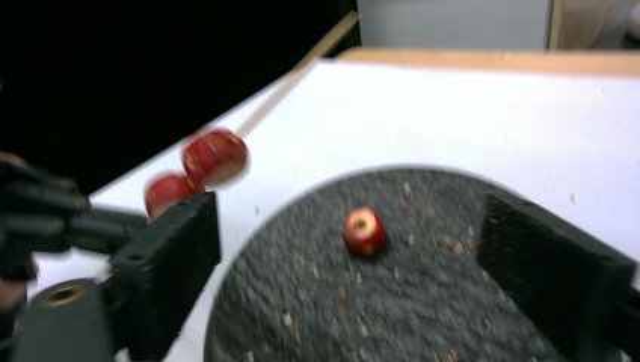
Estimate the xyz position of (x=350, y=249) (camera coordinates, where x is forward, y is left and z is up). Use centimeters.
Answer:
(21.9, -2.1, -4.6)

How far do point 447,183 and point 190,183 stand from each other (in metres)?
0.169

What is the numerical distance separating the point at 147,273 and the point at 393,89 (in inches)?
15.77

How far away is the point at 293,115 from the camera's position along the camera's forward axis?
45.3 centimetres

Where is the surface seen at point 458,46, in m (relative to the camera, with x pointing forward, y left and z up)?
(1.526, -0.650, 0.630)

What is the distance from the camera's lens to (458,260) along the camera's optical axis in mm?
193

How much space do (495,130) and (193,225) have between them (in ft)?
0.942

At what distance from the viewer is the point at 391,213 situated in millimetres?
236

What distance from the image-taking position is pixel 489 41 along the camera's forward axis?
1431 millimetres

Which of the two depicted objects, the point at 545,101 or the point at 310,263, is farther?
the point at 545,101

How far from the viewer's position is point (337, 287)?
0.208m

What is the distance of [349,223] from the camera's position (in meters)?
0.222

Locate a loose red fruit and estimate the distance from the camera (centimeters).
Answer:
(364, 231), 21.3 centimeters

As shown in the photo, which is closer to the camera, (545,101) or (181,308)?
(181,308)

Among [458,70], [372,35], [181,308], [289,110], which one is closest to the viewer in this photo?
[181,308]

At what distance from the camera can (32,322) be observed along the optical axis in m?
0.052

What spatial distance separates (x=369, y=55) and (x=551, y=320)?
1.889 feet

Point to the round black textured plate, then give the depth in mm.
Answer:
(421,300), 184 mm

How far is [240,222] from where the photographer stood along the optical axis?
30.6 centimetres
